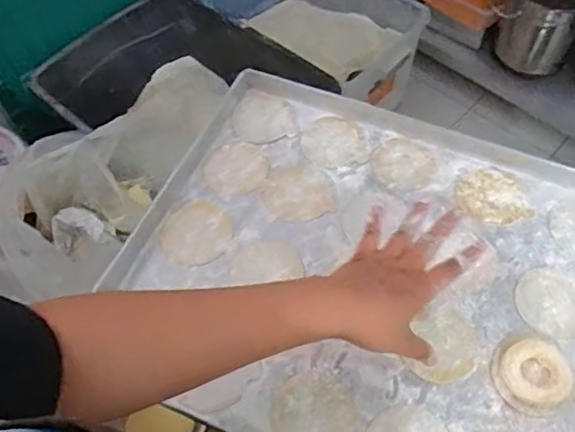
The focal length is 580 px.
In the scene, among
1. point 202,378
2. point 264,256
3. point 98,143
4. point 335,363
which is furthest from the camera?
point 98,143

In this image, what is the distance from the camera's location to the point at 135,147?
1.130 metres

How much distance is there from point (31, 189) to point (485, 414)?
0.856 m

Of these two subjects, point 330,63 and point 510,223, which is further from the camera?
point 330,63

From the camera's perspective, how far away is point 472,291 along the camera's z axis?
582 mm

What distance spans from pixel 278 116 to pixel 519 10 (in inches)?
43.30

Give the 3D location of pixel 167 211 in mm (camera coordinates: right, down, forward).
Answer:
(-133, -5, 651)

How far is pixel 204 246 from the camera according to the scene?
634mm

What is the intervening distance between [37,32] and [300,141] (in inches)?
36.22

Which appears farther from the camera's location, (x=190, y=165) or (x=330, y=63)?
(x=330, y=63)

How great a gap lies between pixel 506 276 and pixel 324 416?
0.768 ft

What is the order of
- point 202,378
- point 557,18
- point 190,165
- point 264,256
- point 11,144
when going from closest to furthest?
point 202,378 < point 264,256 < point 190,165 < point 11,144 < point 557,18

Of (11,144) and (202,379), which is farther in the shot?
(11,144)

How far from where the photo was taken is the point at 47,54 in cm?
138.4

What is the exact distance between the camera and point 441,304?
57.8 cm

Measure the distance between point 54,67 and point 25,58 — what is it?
65mm

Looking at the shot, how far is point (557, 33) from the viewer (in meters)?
1.552

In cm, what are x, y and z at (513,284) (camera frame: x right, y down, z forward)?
(23.3, 7.0, 58.5)

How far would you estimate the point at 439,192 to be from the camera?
0.648m

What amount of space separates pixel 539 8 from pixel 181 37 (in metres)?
0.955

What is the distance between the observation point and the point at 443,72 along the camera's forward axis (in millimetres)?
1804

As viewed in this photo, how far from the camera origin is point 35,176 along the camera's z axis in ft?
3.432

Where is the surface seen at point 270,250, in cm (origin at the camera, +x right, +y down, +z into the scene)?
(-1.8, 3.7, 62.5)
